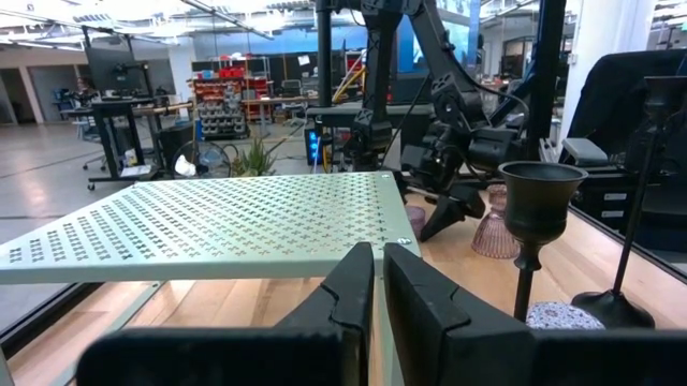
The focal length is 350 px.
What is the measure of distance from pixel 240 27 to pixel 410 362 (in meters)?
4.64

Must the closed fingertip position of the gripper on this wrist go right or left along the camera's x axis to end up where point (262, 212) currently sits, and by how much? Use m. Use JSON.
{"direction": "left", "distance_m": 0.084}

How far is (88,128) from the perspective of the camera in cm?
366.1

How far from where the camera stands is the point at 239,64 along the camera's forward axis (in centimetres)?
417.2

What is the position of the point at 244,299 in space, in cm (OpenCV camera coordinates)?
(-13.2, 13.3, 44.7)

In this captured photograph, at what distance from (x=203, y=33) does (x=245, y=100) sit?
0.92m

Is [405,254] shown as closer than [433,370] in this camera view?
No

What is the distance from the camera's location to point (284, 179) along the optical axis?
0.38m

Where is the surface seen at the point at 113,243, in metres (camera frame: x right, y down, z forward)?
(-0.177, 0.036, 0.261)

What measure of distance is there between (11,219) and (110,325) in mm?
3098

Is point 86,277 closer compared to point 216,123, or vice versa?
point 86,277

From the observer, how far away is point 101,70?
3388 millimetres

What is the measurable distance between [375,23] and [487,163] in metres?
0.32

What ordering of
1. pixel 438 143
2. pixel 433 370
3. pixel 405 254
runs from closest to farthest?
1. pixel 433 370
2. pixel 405 254
3. pixel 438 143

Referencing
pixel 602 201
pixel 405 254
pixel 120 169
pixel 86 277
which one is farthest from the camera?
pixel 120 169

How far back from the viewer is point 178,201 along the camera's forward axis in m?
0.34

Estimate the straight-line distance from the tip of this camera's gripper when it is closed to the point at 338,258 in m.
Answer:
0.11

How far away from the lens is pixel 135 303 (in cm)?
44.4

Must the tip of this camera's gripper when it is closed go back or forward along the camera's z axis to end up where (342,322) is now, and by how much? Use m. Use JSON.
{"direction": "back", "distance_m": 0.050}

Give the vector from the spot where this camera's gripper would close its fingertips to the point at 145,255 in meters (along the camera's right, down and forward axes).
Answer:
(-0.152, 0.022, 0.133)

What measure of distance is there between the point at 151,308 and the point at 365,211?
0.33 metres

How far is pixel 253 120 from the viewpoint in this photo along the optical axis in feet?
14.32

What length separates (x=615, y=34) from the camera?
2355mm

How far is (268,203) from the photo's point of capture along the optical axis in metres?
0.32

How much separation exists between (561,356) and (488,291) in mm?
439

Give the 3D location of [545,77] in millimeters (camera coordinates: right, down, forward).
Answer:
(368, -221, 638)
